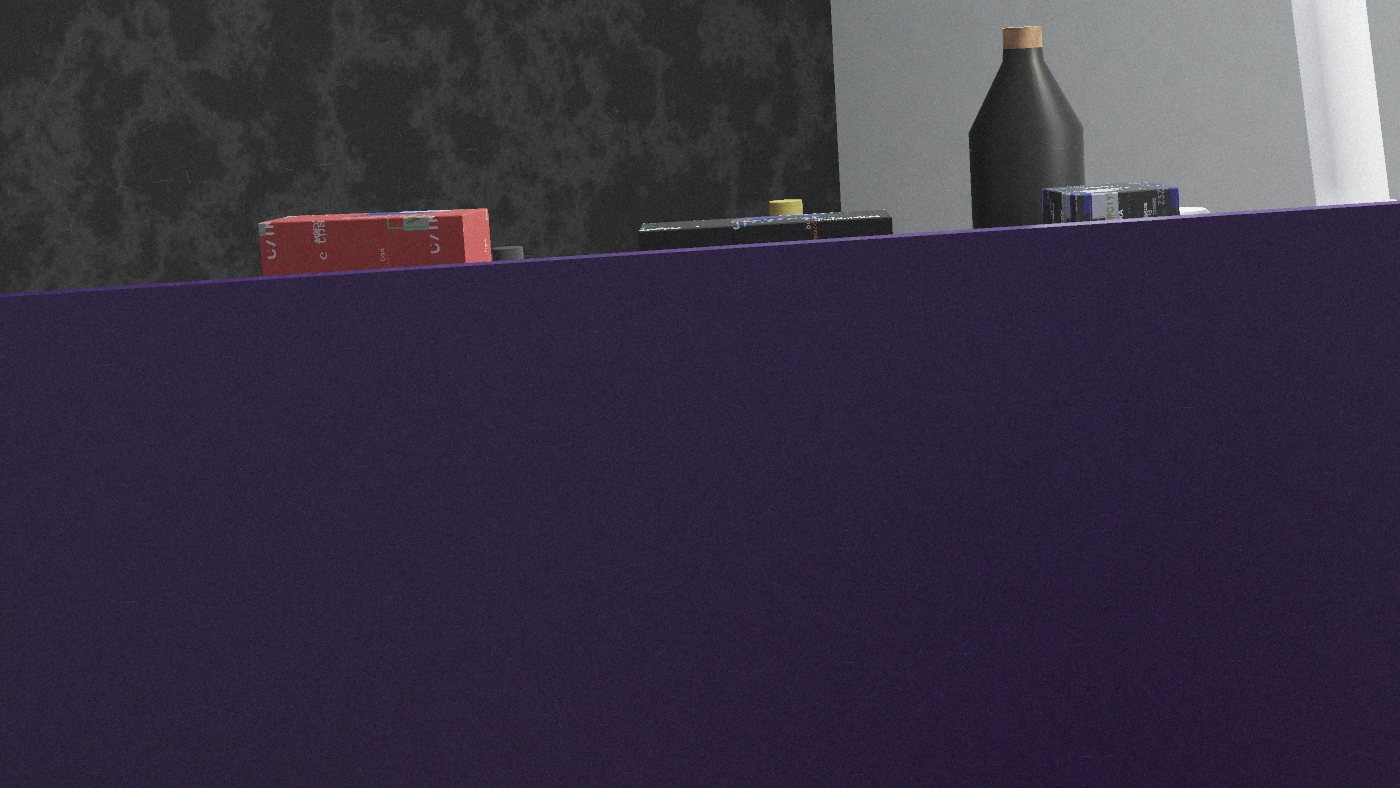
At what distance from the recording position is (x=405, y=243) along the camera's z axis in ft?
5.865

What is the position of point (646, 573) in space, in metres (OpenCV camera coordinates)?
(-0.032, 0.109, 1.453)

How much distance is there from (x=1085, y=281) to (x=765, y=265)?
0.194 metres

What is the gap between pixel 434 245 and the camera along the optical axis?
1782mm

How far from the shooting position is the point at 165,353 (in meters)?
1.412

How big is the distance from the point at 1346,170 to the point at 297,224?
0.863 meters

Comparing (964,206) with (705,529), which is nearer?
(705,529)

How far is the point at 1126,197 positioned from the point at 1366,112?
0.484 m

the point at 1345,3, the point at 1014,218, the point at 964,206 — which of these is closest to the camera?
the point at 1014,218

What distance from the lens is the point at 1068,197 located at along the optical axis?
161.4cm

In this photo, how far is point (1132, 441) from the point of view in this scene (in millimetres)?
1463

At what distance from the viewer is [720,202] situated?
5648 mm

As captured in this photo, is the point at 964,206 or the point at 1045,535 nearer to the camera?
the point at 1045,535

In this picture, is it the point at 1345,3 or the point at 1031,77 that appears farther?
the point at 1345,3

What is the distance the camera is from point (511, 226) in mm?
5235

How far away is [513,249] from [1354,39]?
32.27 inches

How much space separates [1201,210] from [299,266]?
93.9 centimetres

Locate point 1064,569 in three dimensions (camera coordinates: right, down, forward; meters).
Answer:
(0.223, 0.108, 1.472)

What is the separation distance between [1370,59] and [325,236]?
877mm

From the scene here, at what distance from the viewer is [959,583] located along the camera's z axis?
146.8cm

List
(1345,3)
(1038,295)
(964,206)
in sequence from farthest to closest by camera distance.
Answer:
1. (964,206)
2. (1345,3)
3. (1038,295)

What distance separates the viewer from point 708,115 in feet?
18.378

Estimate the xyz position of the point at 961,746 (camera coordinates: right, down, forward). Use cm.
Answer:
(16.2, 21.8, 148.4)
